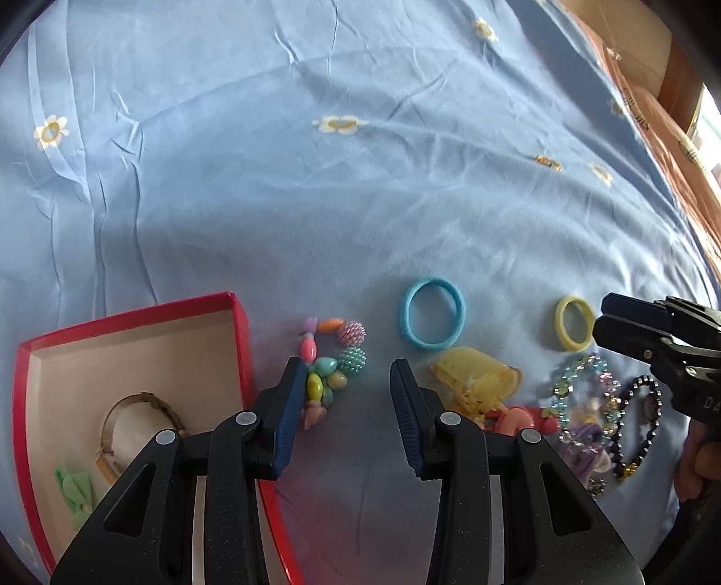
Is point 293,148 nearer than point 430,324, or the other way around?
point 430,324

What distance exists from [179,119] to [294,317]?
24.8cm

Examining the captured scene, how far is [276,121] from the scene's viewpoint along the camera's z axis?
0.732 feet

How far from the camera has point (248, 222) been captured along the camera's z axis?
6.48 inches

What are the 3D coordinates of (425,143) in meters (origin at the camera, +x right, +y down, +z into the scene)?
(0.064, -0.126, 0.200)

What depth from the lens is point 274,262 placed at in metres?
0.16

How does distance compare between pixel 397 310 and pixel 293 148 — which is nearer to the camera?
pixel 397 310

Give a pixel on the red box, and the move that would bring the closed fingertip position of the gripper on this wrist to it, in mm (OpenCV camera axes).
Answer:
(132, 317), offset (-117, -23, -12)

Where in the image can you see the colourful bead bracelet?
[333, 360]

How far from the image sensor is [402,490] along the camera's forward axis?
101mm

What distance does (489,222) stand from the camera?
159 mm

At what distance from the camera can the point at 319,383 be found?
12.3 centimetres

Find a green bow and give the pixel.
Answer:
(75,485)

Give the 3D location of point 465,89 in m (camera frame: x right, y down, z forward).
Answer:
(0.150, -0.262, 0.257)

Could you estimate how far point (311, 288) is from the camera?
15.3 centimetres

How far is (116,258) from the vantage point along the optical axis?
17.1 cm

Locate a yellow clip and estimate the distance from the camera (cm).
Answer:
(477, 378), 9.8 cm

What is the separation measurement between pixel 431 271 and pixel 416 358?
5.0cm

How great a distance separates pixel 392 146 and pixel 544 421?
0.713 ft

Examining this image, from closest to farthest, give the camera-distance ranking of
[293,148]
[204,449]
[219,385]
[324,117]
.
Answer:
[204,449] < [219,385] < [293,148] < [324,117]

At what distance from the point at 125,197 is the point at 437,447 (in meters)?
0.30

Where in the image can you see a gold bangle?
(134, 402)

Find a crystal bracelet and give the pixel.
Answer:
(581, 396)
